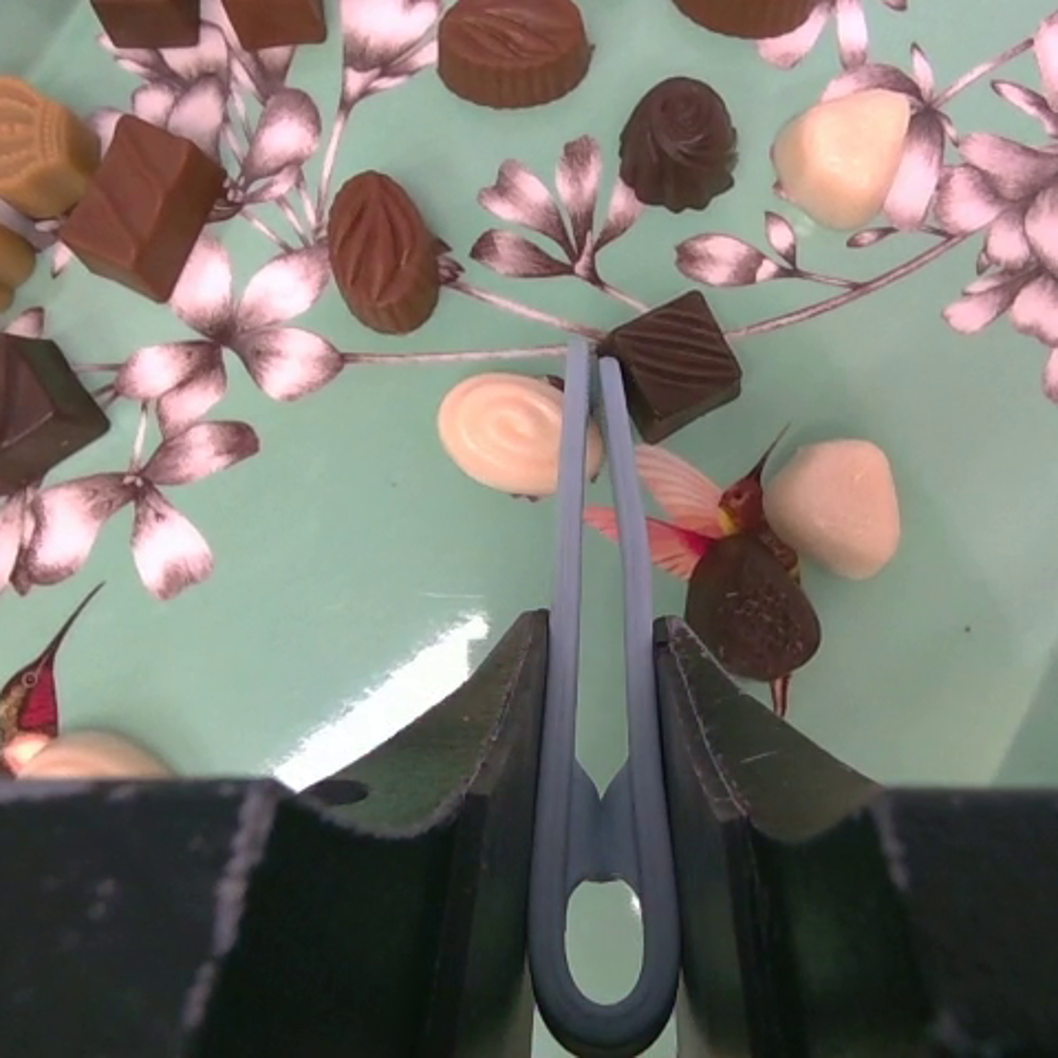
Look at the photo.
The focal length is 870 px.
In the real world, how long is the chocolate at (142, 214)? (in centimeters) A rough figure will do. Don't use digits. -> Three centimetres.
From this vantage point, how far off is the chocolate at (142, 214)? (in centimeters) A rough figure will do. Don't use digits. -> Nineteen centimetres.
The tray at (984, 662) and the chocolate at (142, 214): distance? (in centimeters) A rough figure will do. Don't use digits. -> Twenty-two centimetres.
